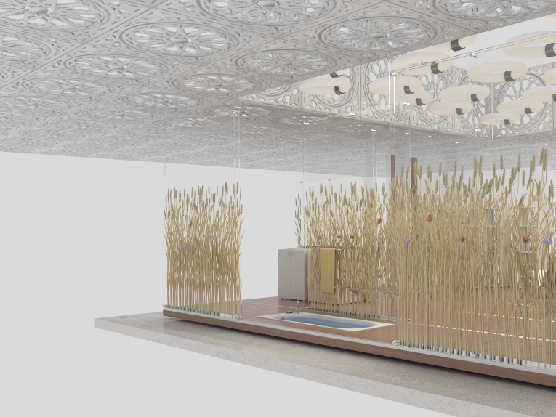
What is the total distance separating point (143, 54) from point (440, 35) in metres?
2.74

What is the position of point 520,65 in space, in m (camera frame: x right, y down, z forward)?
(1.93, -1.14, 5.13)

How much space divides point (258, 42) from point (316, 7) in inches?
40.1

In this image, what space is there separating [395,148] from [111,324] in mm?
5100

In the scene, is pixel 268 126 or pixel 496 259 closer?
pixel 496 259

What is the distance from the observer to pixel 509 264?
203 inches

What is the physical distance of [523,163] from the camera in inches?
200

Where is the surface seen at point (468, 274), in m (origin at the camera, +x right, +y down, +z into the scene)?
(1.63, 0.56, 5.45)

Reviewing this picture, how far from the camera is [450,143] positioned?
221 inches

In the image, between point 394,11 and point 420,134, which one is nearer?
point 394,11

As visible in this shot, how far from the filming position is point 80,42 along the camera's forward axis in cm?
581

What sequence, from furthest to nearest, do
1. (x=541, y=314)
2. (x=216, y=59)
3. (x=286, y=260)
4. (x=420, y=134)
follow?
1. (x=286, y=260)
2. (x=216, y=59)
3. (x=420, y=134)
4. (x=541, y=314)

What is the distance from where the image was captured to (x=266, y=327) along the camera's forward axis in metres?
7.57

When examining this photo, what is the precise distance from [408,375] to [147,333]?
398 centimetres

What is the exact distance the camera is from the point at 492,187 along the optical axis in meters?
5.29

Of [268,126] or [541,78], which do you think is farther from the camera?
[268,126]

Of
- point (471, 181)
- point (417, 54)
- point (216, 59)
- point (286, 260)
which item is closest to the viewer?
point (471, 181)

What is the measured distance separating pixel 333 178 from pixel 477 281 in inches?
134

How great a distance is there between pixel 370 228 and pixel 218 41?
10.6 feet

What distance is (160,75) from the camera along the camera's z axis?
7.03 meters

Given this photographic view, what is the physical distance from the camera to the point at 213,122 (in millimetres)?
8425

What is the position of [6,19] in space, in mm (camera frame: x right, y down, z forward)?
(-2133, -1482, 5199)

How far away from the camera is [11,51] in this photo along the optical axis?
609 centimetres
